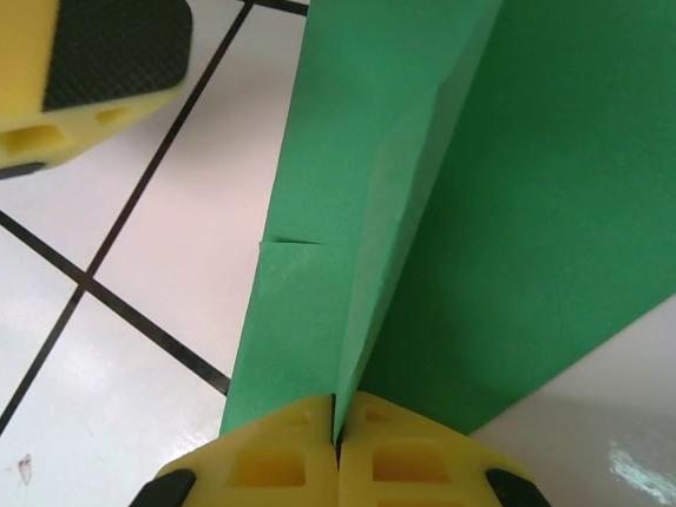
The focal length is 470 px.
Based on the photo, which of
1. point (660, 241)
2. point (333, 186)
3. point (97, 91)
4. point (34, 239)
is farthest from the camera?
point (34, 239)

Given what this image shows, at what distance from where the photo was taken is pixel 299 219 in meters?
0.116

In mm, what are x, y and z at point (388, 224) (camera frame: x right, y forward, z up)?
(11, 106, 7)

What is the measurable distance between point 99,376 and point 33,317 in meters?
0.034

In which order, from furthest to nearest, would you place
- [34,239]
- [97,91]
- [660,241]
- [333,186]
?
[34,239]
[333,186]
[660,241]
[97,91]

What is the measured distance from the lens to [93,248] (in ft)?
0.452

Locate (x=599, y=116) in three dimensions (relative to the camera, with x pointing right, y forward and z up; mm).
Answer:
(56, 99, 29)

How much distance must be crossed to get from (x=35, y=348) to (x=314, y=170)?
0.321ft

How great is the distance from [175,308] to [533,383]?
0.088 metres

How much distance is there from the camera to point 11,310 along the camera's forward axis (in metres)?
0.142

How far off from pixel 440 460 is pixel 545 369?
36 mm

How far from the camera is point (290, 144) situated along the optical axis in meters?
0.123

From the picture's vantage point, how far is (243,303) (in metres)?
0.116

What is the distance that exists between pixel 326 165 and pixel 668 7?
81 mm

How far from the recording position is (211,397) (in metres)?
0.112

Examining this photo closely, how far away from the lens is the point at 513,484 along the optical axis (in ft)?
0.197

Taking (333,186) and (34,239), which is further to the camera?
(34,239)

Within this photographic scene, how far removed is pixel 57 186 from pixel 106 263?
3.8 cm

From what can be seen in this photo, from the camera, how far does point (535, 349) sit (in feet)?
0.305

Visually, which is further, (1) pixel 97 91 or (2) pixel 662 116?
(2) pixel 662 116

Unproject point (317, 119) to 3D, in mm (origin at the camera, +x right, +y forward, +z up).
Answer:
(-5, 122, 35)

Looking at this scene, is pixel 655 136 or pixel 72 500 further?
pixel 72 500

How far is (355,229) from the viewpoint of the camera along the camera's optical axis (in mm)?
111
